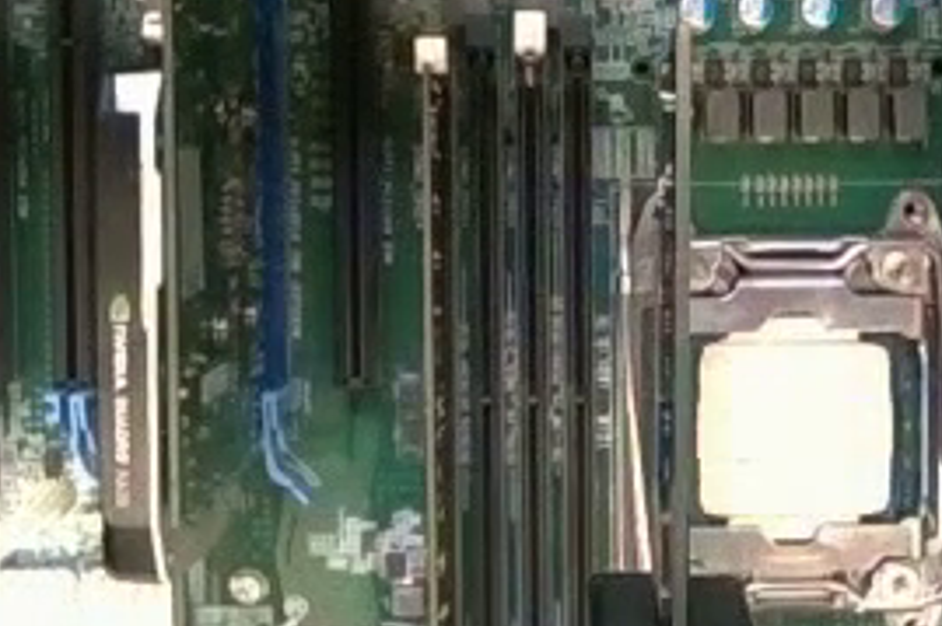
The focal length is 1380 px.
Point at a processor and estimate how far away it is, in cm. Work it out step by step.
Pixel: (793, 407)
Endpoints: (794, 330), (794, 536)
Size in pixels = 536 - 330 = 206 px
Physical size ≈ 4.6 cm
Distance = focal length · physical size / size in pixels = 1380 · 4.6 / 206 = 30.8 cm
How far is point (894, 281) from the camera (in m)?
0.30
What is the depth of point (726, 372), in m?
0.30
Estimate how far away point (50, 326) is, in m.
0.30
